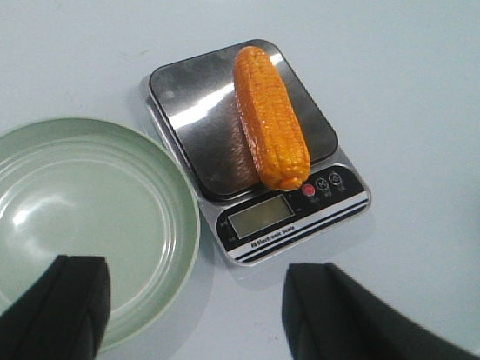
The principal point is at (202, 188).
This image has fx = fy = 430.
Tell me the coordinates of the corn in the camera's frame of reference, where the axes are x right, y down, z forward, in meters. (0.051, -0.056, 0.333)
